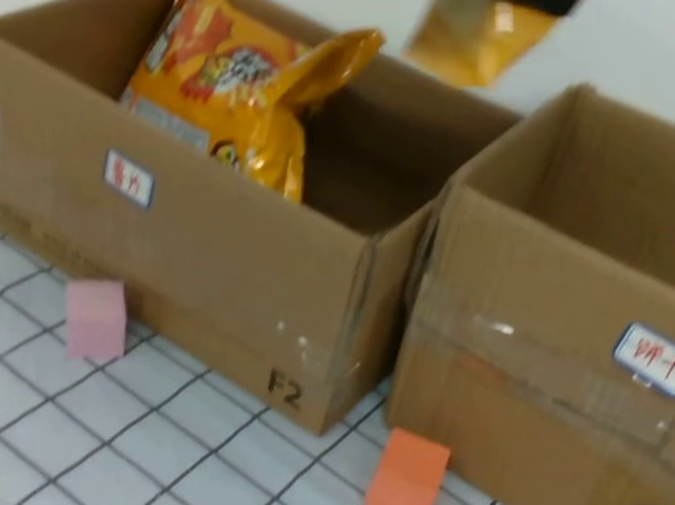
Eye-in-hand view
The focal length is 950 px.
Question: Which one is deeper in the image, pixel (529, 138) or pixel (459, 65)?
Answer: pixel (529, 138)

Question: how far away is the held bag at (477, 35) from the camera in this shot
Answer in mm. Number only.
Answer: 397

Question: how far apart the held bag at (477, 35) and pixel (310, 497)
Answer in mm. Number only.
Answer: 276

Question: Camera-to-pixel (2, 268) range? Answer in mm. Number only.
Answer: 634

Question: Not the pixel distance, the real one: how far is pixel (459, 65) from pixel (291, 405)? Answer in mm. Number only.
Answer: 238

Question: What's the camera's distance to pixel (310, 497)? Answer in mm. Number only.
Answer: 535

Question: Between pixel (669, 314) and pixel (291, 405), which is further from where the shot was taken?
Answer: pixel (291, 405)

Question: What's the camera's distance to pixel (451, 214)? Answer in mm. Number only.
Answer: 482

